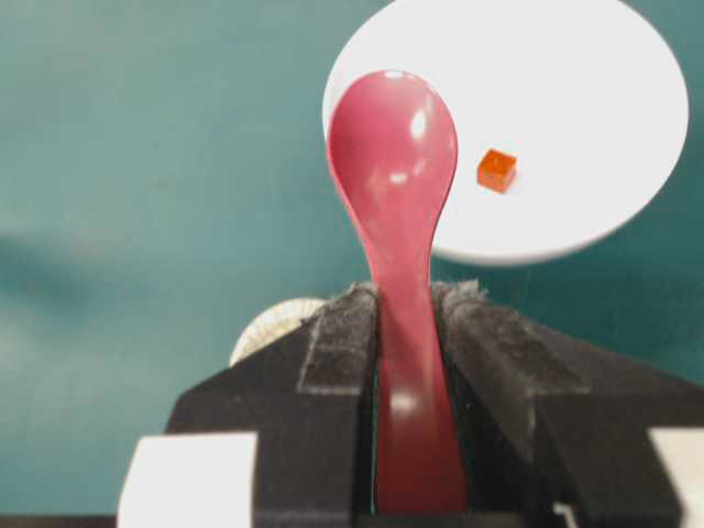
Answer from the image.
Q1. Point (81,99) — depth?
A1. Around 0.426 metres

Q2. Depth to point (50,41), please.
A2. Around 0.454 metres

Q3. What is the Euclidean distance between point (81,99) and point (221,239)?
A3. Around 0.140 metres

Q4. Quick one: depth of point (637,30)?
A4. Around 0.322 metres

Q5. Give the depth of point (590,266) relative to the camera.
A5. Around 0.339 metres

